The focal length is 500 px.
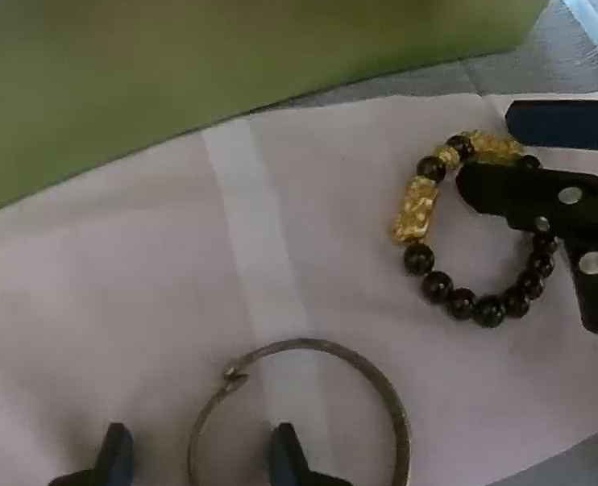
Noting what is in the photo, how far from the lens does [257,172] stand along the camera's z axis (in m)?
0.146

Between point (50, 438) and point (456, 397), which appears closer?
point (50, 438)

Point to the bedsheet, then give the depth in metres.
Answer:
(6, 315), 0.115 metres

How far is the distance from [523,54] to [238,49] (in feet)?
0.471

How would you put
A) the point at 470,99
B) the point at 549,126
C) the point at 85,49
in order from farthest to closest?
1. the point at 470,99
2. the point at 549,126
3. the point at 85,49

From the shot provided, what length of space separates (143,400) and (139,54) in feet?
0.280

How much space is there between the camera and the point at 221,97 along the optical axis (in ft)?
0.461

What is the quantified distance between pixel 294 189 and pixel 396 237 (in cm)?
3.3

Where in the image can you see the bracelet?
[421, 201]

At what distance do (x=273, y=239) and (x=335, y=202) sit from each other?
0.075ft

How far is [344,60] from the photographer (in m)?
0.153

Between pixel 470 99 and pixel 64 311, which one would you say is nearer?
pixel 64 311

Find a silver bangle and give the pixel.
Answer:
(398,417)

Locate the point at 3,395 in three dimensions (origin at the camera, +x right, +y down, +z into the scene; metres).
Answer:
(-0.075, 0.038, 0.107)

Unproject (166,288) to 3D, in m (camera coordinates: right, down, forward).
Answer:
(-0.035, 0.012, 0.127)

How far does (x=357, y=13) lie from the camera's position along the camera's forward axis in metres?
0.134

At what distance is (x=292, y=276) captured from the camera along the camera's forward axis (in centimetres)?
13.5

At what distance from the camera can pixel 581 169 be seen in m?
0.175

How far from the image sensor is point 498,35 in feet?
0.588

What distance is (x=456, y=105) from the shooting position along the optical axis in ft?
0.572
